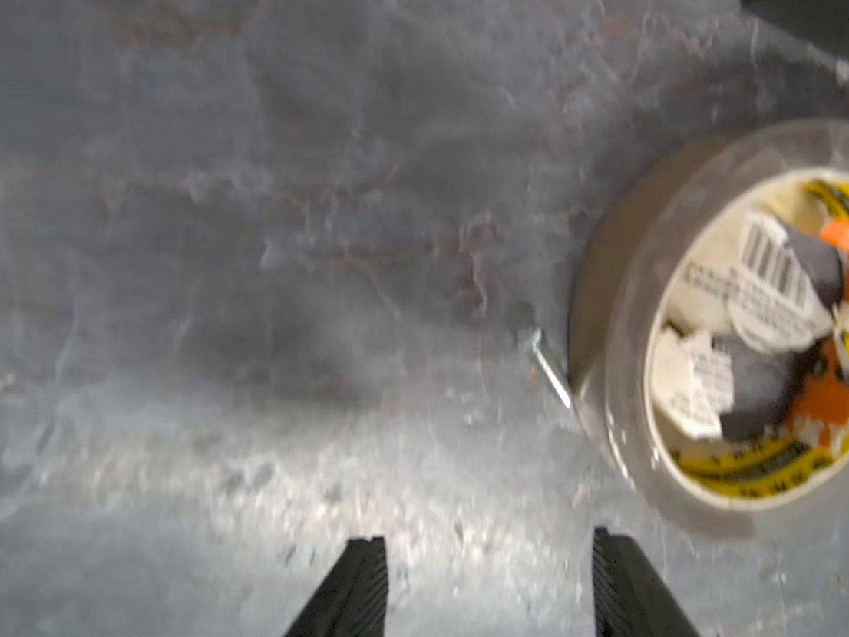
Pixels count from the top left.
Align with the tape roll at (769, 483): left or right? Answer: right
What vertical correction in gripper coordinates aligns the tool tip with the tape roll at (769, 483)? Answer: down 0.020 m
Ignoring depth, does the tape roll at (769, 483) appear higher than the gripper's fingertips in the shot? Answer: yes
